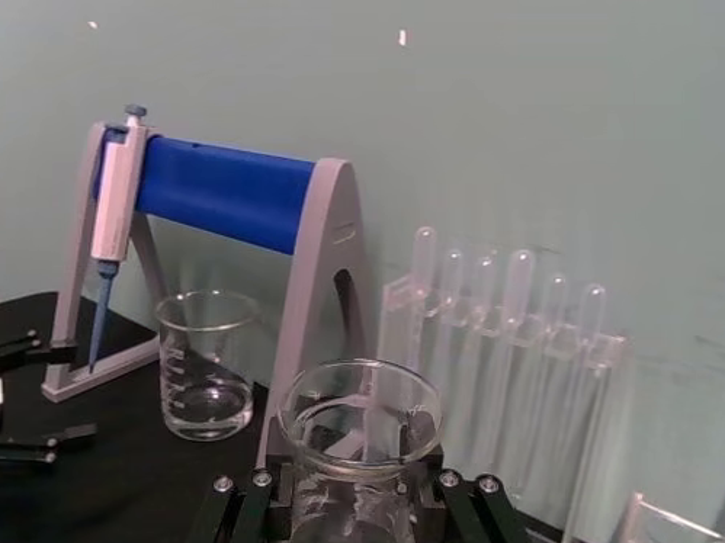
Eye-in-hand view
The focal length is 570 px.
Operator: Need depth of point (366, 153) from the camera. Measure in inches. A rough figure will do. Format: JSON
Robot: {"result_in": 19}
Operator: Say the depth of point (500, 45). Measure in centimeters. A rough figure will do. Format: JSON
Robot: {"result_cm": 39}
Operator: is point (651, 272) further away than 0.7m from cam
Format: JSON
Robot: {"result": false}
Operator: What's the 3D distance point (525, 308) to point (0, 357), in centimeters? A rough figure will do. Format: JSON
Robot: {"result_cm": 35}
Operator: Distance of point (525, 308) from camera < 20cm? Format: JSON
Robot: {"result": false}
